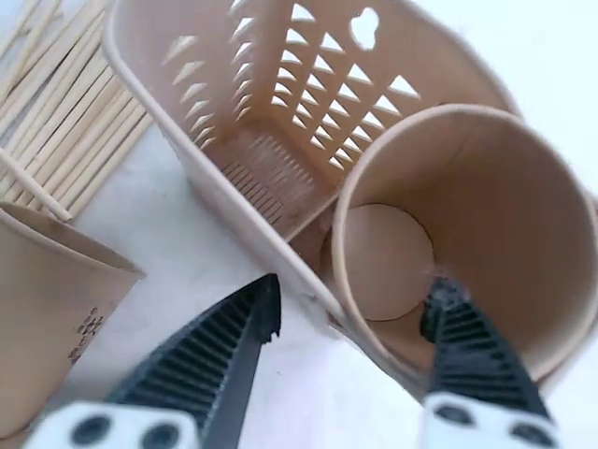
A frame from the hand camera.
Question: How far is the spot at pixel x=577, y=247 from me, looking through this camera? Give it in mm.
Answer: I'd say 128 mm.

Question: How far is the spot at pixel x=48, y=332 from me, looking through this camera? Give it in mm.
Answer: I'd say 179 mm.

Question: How far is the spot at pixel x=357, y=382 from me, looking through this camera? Give it in mm.
Answer: I'd say 252 mm.

Question: How far is the spot at pixel x=381, y=33 from me, looking through this camera? Give it in mm.
Answer: I'd say 158 mm.

Question: How far is the spot at pixel x=411, y=398 from me, looking through this camera? Give it in mm.
Answer: I'd say 255 mm.

Question: How far is the spot at pixel x=193, y=343 from me, looking through this camera? Give it in mm.
Answer: I'd say 99 mm.

Question: What depth does the camera see the spot at pixel x=292, y=361 at? Give it in mm.
Answer: The depth is 249 mm.

